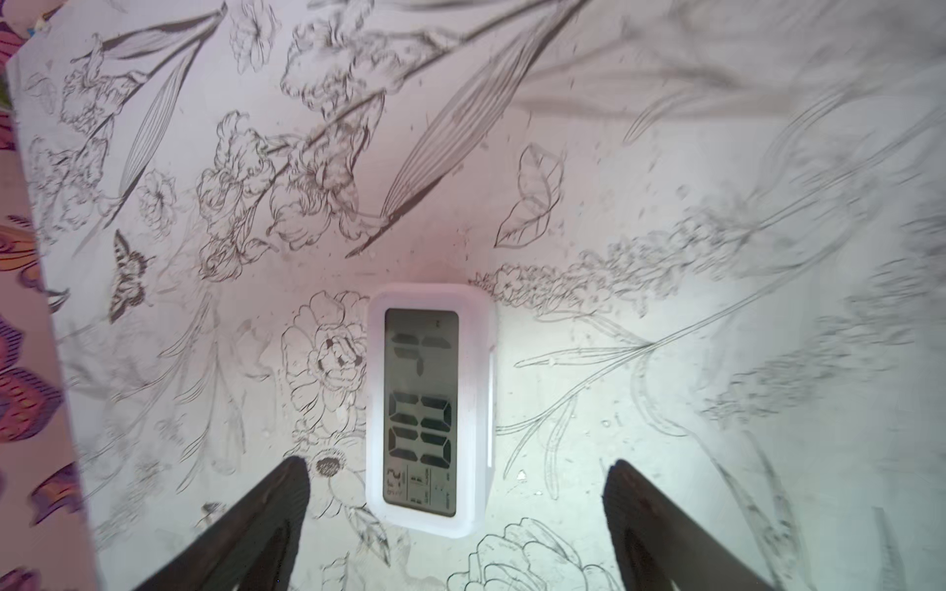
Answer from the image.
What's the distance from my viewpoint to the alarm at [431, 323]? 19.1 cm
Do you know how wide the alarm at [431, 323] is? 7.6 cm
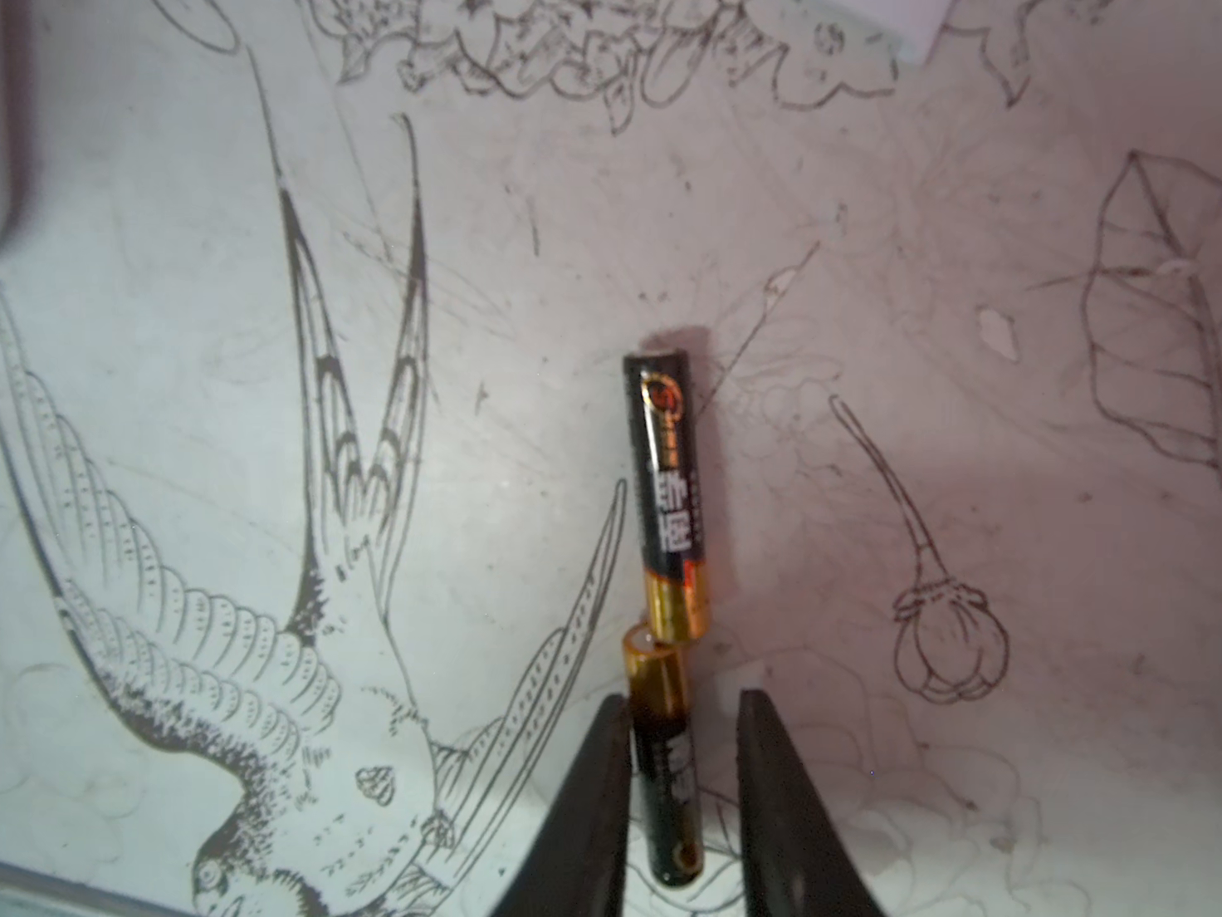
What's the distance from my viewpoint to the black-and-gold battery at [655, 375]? 8.2 cm
